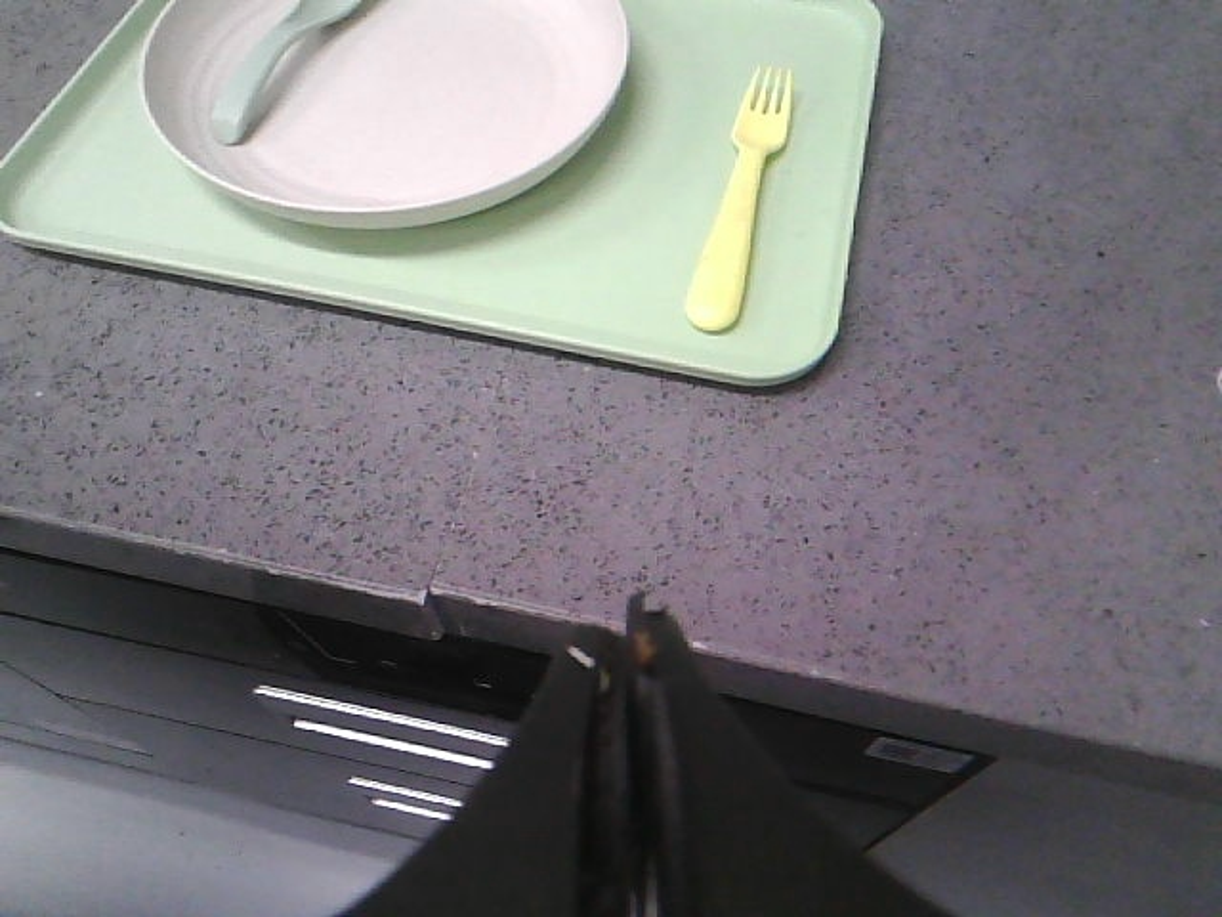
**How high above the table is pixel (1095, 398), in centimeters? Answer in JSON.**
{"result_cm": 0.0}

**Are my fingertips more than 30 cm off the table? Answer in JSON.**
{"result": false}

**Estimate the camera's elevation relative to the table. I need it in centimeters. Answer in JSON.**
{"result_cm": 30.5}

